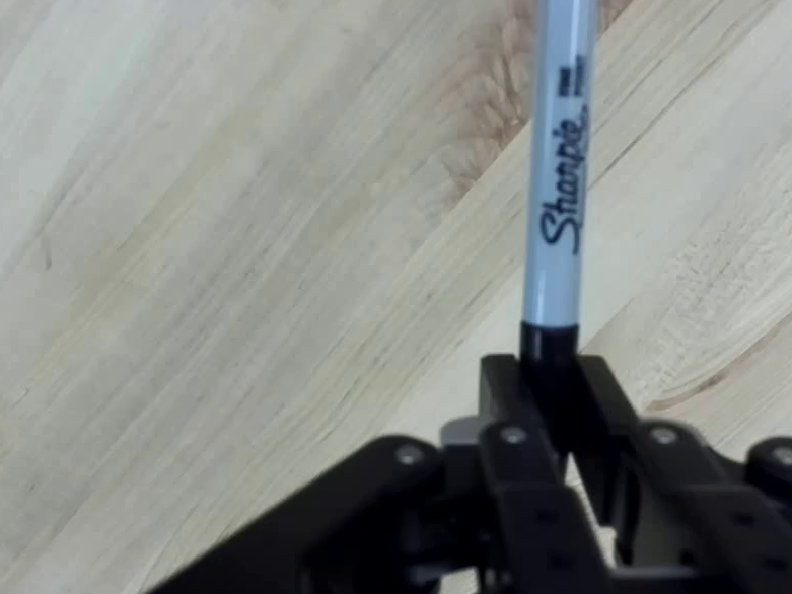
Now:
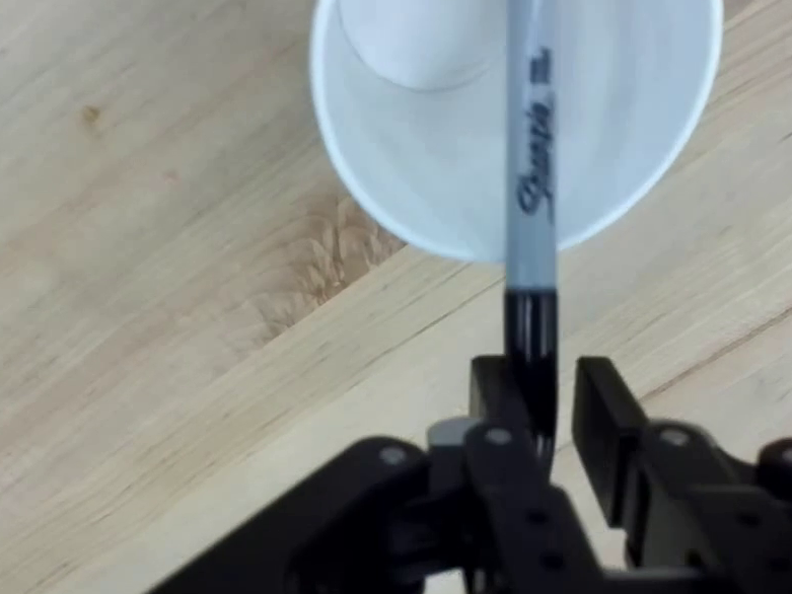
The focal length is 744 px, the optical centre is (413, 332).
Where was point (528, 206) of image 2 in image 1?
moved
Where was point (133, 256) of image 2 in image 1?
[323, 124]
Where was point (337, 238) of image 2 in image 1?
[507, 69]
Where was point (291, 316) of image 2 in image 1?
[476, 167]
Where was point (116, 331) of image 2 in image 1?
[316, 210]
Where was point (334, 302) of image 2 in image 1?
[515, 144]
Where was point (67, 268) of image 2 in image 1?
[268, 147]
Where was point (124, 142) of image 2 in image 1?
[303, 7]
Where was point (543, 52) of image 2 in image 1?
moved
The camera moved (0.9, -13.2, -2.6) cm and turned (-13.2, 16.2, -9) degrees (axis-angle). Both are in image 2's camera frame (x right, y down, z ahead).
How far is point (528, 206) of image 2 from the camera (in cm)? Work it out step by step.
Match in image 1: it moved, so can't triangulate
Depth by eye ≈ 16.2 cm
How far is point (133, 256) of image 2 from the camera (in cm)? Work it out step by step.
Match in image 1: (323, 124)
Lens distortion: small
Without the rotation = (323, 124) rotated by (13.2, -16.2, 9) degrees = (130, -136)
Shift in y = -136 − 256 = -392 px
Pixels from centre = -136 − 332 = -468 px
Depth = (focal length × move down − pixels from centre × move ahead) / shift = (744 × (-13.2) − (-468) × (-2.6)) / (-392) = (-9820.8 − 1216.8) / (-392) = -11037.6 / (-392) = 28.2 cm
